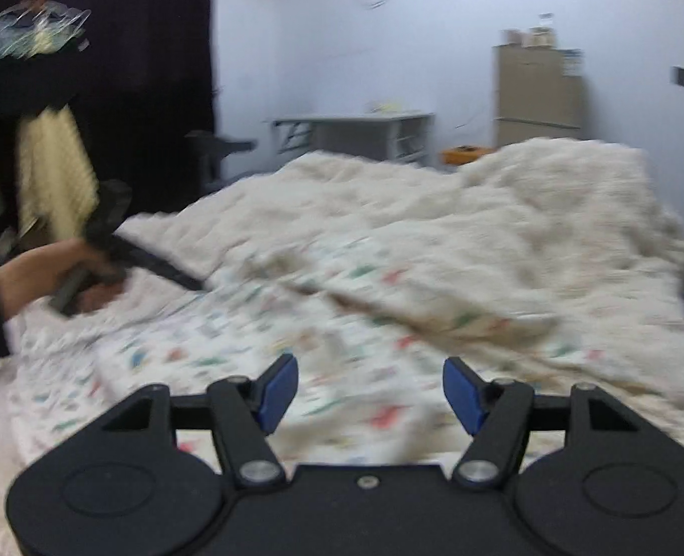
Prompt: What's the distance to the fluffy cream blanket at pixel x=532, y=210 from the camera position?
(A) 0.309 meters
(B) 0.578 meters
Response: (B) 0.578 meters

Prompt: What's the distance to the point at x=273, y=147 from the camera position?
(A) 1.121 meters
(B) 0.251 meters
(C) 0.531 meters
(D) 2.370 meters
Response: (D) 2.370 meters

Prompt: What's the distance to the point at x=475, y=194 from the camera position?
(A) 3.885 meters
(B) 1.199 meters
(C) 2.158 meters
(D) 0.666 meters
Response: (D) 0.666 meters

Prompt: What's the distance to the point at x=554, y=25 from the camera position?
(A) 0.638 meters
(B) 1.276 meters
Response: (B) 1.276 meters

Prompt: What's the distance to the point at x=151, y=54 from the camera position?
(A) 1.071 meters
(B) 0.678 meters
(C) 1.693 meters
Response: (C) 1.693 meters

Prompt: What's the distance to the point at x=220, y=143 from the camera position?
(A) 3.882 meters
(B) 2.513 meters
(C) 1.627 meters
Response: (C) 1.627 meters

